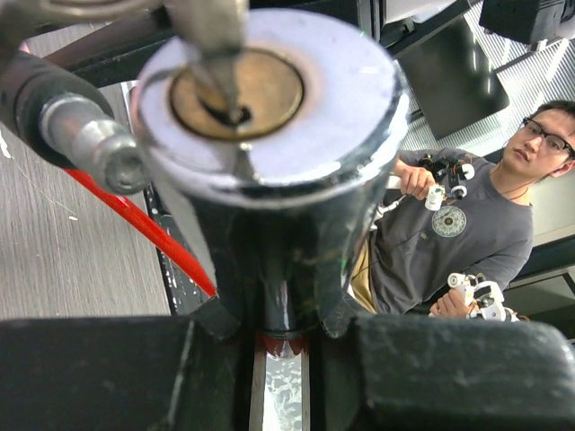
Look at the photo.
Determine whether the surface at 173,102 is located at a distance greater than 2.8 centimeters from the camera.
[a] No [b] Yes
[b] Yes
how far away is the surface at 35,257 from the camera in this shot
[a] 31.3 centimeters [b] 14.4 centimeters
[a] 31.3 centimeters
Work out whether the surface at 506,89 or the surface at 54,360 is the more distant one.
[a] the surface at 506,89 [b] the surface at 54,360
[a] the surface at 506,89
